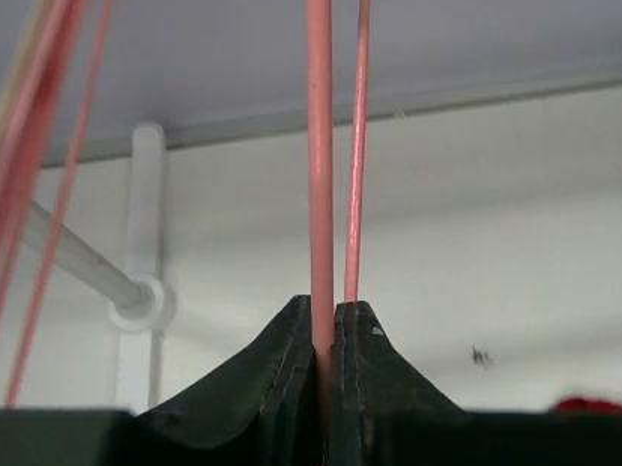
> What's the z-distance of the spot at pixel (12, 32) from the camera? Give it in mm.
~503 millimeters
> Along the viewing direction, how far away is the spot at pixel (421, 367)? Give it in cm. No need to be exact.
~52 centimeters
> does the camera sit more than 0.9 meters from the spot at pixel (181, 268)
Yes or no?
No
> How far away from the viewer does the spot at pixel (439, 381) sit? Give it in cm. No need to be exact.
~52 centimeters
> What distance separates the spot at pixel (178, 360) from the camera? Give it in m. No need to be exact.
~0.55 meters
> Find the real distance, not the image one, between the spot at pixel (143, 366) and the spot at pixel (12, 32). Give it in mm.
~302 millimeters
